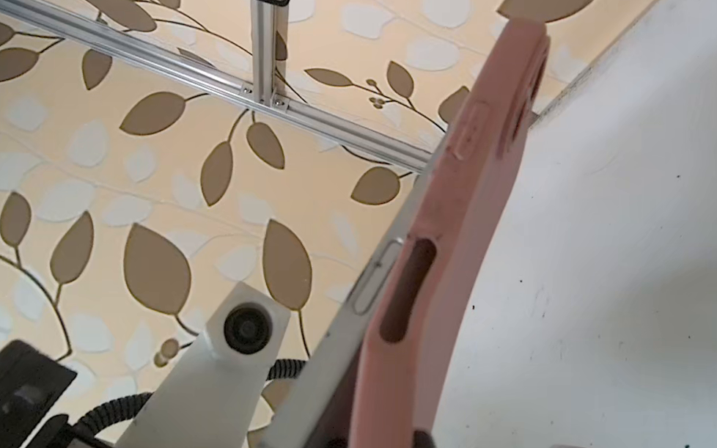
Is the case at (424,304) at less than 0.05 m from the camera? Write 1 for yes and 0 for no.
0
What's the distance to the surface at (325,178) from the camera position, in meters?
approx. 0.919 m
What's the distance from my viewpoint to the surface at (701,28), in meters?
approx. 0.379 m
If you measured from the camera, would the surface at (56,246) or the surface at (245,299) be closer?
the surface at (245,299)
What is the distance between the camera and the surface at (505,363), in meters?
approx. 0.558 m
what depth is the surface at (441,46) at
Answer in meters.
approx. 0.661 m
